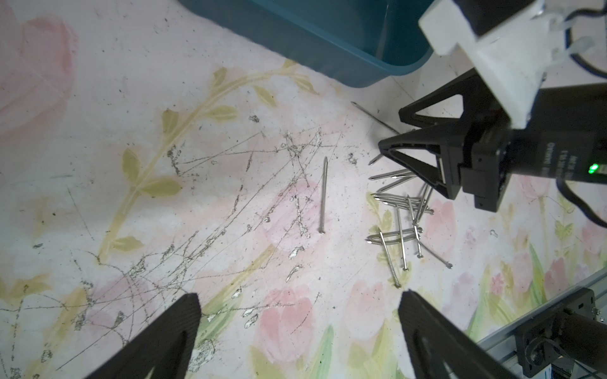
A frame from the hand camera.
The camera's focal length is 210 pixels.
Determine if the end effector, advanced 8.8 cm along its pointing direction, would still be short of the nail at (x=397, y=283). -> yes
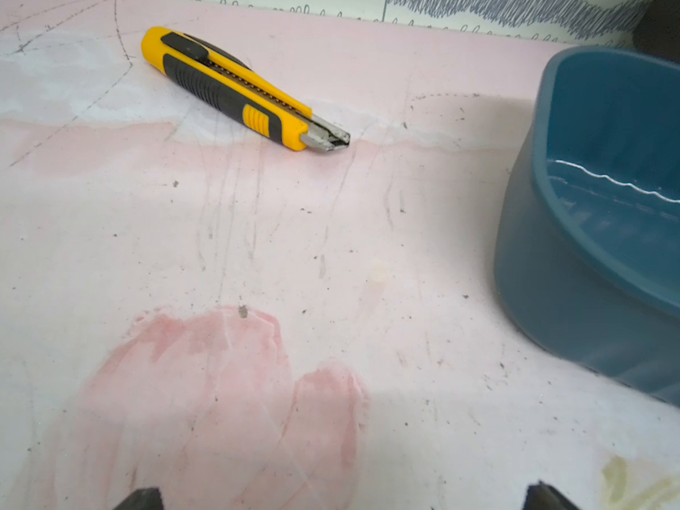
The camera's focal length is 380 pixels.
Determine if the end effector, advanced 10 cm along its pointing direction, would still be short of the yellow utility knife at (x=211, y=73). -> yes
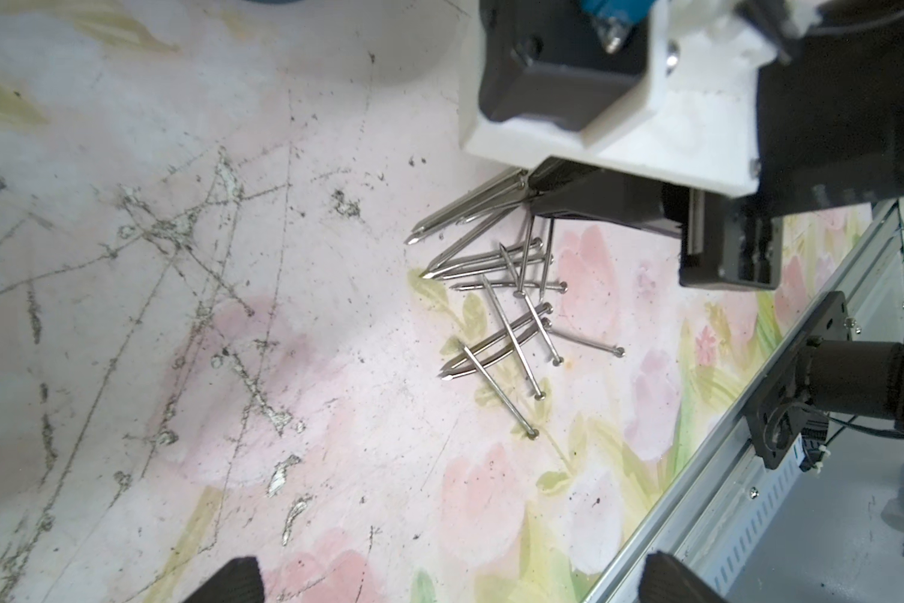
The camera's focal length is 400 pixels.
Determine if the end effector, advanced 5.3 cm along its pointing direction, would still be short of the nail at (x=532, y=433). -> yes
